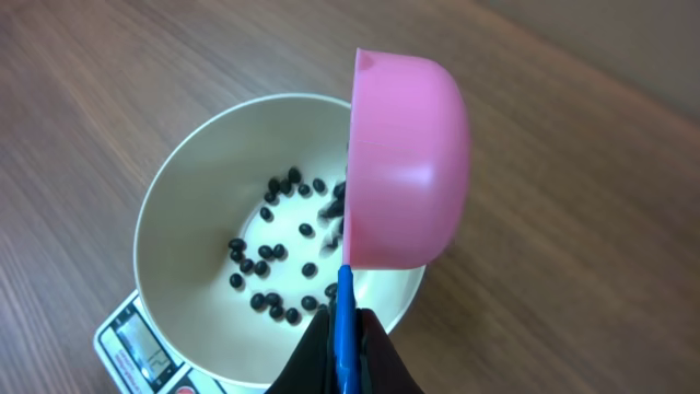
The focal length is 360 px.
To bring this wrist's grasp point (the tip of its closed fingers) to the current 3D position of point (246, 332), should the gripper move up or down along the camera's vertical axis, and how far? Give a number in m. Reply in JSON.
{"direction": "down", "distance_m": 0.052}

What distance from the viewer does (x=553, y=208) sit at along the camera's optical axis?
28.3cm

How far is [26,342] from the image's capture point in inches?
11.60

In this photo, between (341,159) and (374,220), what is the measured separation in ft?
0.509

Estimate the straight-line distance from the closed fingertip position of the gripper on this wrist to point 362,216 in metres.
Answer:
0.031

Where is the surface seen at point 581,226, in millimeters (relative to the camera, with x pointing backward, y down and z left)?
(-275, 23, -184)

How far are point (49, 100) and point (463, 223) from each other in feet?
1.501

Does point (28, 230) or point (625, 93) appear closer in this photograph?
point (625, 93)

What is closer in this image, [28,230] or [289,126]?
[289,126]

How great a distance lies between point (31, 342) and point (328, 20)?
16.09 inches

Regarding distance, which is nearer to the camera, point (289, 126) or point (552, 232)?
point (289, 126)

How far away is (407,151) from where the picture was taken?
100 mm

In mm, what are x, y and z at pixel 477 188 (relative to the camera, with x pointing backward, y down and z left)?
(-296, -6, -109)

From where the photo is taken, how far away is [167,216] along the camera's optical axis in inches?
8.72

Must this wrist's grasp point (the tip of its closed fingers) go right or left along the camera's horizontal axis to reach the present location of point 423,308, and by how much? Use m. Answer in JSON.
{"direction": "right", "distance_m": 0.059}

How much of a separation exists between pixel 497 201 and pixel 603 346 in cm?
12.3

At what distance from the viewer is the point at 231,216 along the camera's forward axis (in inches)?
10.37

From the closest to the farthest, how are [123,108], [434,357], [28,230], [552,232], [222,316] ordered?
1. [222,316]
2. [434,357]
3. [552,232]
4. [28,230]
5. [123,108]

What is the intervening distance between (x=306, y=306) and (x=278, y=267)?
3.5 cm

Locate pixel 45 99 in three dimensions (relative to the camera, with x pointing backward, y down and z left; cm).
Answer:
(-39.3, -10.9, 33.8)

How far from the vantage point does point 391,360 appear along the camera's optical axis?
0.215ft

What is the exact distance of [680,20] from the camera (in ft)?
1.082

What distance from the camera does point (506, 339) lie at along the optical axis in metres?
0.253

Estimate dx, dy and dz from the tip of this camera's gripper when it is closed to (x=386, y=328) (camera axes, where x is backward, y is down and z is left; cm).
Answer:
(-8.2, 3.1, -2.0)

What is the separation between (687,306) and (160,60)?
524 mm

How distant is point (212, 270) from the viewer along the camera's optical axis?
9.67 inches

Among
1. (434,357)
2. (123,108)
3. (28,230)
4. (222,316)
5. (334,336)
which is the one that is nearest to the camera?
(334,336)
